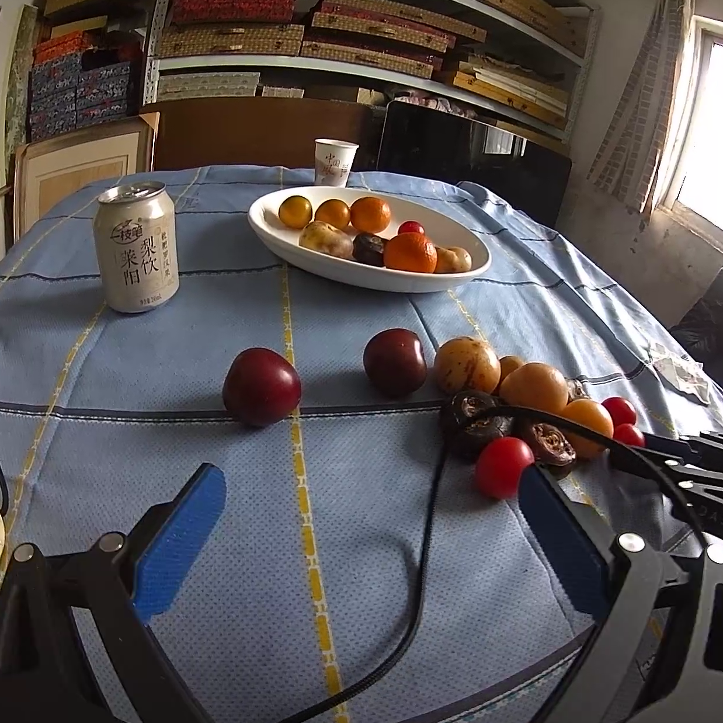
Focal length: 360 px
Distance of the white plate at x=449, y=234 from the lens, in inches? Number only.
16.5

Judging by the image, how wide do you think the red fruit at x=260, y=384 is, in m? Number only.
0.039

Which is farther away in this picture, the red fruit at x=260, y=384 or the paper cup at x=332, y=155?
paper cup

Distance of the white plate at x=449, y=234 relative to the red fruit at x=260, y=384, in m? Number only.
0.342

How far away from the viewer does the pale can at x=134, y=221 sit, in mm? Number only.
187

